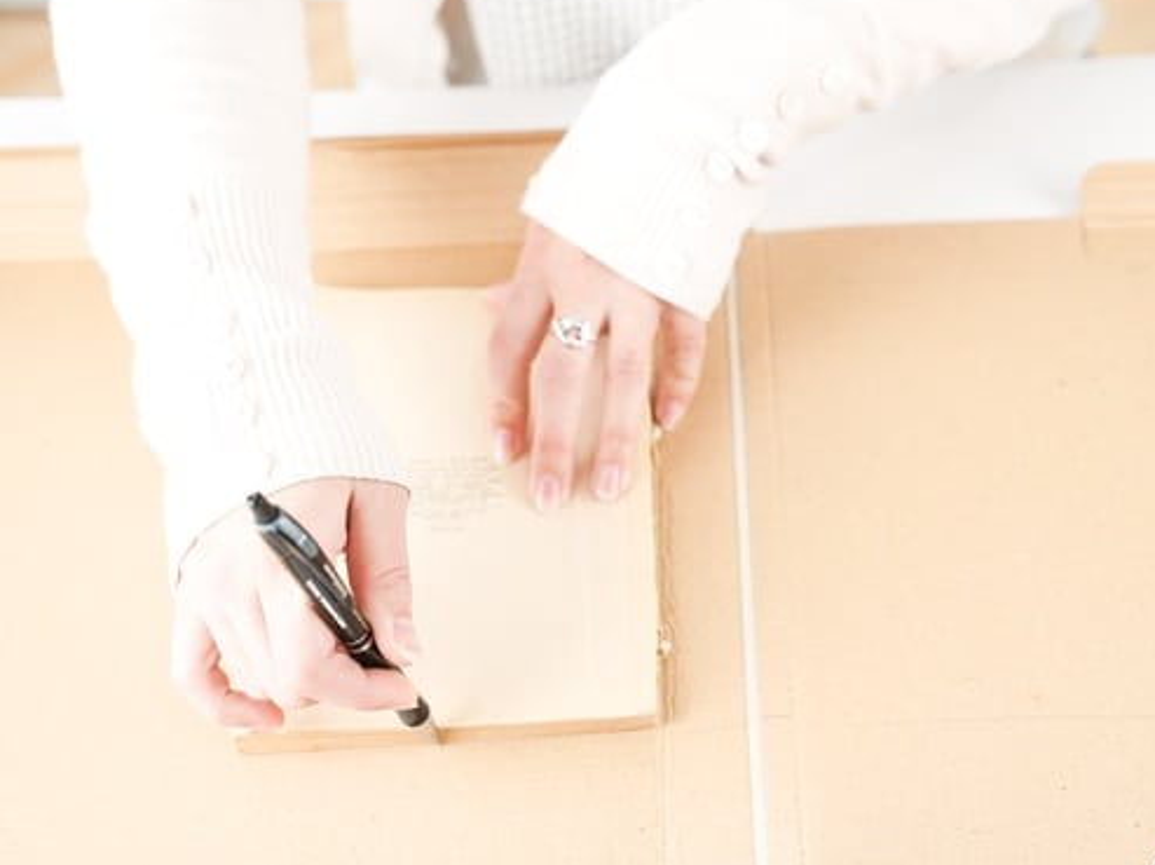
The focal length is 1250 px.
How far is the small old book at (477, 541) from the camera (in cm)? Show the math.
Endpoints: (454, 287), (454, 734)
True size ~ 20.3 cm
Size in the image = 734 - 287 = 447 px
Distance = focal length * true size / size in the image = 1250 * 20.3 / 447 = 56.8 cm
